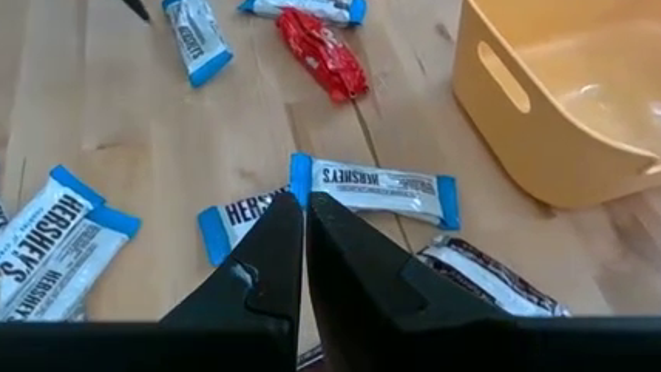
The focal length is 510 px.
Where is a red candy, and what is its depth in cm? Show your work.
Pixel: (320, 50)
Edges: (305, 65), (337, 39)
Size in the image = √((337 − 305)² + (65 − 39)²) = 41 px
Physical size ≈ 2.9 cm
Depth = focal length × physical size ÷ size in the image = 510 × 2.9 ÷ 41 = 36.1 cm
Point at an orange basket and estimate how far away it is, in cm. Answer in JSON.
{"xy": [609, 67], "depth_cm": 33.6}
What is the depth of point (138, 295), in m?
0.26
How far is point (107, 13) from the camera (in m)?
0.39
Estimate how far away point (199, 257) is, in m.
0.27
